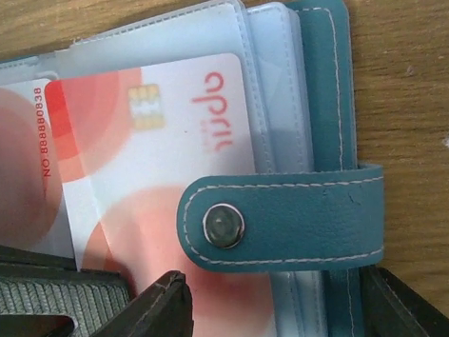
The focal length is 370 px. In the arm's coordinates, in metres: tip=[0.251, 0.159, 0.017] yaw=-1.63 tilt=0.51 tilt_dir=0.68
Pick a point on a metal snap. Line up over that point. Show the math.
Metal snap: pixel (223, 219)
Spot straight below the gripper: (276, 291)
Error right in the image ≈ -0.005 m
Error up in the image ≈ 0.023 m
Image right, in the arm's axes = (cos(yaw), sin(yaw)) = (cos(-1.63), sin(-1.63)) = (-0.059, -0.998)
Image up, in the arm's axes = (-sin(yaw), cos(yaw)) = (0.998, -0.059)
Move = error right × image right + error up × image up = -0.005 × (-0.059, -0.998) + 0.023 × (0.998, -0.059) = (0.023, 0.004) m
New position = tip + move = (0.251, 0.159) + (0.023, 0.004) = (0.274, 0.163) m
Distance to move = √(0.023² + 0.004²) = 0.023 m
Lined up already (within 0.02 m)? 0.023 ≥ 0.02, so no
